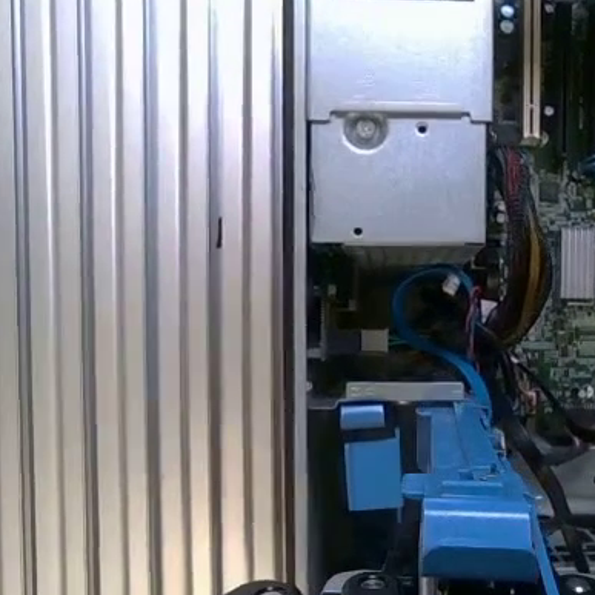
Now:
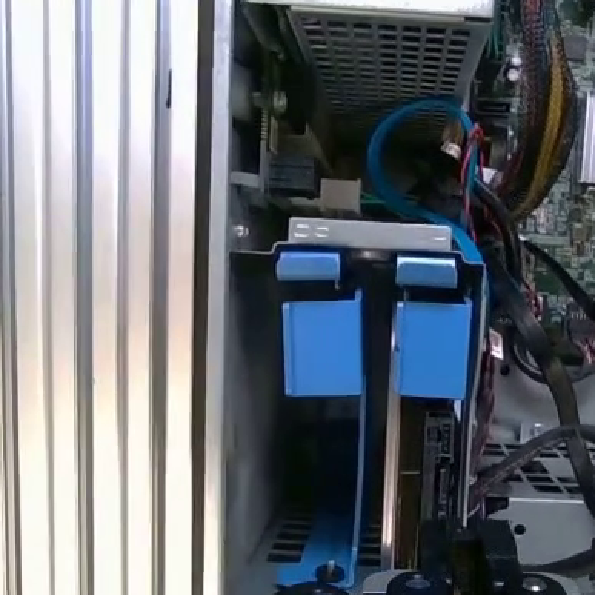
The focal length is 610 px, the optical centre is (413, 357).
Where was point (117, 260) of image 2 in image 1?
[180, 375]
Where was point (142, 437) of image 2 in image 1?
[203, 523]
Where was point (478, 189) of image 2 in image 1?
[479, 330]
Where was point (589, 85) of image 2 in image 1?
[563, 219]
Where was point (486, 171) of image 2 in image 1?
[484, 304]
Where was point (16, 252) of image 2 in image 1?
[96, 373]
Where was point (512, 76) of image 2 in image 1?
[500, 219]
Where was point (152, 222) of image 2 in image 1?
[209, 342]
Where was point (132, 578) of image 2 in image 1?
out of view
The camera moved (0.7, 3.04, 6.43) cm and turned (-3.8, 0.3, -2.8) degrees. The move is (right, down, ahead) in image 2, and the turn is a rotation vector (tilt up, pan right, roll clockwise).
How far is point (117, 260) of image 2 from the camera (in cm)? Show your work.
Match in image 1: (180, 375)
Lens distortion: small
With the camera's turn undone = (180, 375) rotated by (3.8, -0.3, 2.8) degrees = (177, 323)
Disparity in y = 323 - 260 = 63 px
Pixels from centre = 323 - 357 = -34 px
Depth = (focal length * move down - pixels from centre * move ahead) / disparity = (610 * 3.04 - (-34) * 6.43) / 63 = (1854.4 - (-218.62)) / 63 = 2073.02 / 63 = 32.9 cm
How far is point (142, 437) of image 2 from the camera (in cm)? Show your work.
Match in image 1: (203, 523)
Lens distortion: small
With the camera's turn undone = (203, 523) rotated by (3.8, -0.3, 2.8) degrees = (196, 470)
Disparity in x = 196 - 142 = 54 px
Pixels from centre = 196 - 413 = -217 px
Depth = (focal length * move right - pixels from centre * move ahead) / disparity = (610 * 0.7 - (-217) * 6.43) / 54 = (427 - (-1395.31)) / 54 = 1822.31 / 54 = 33.7 cm
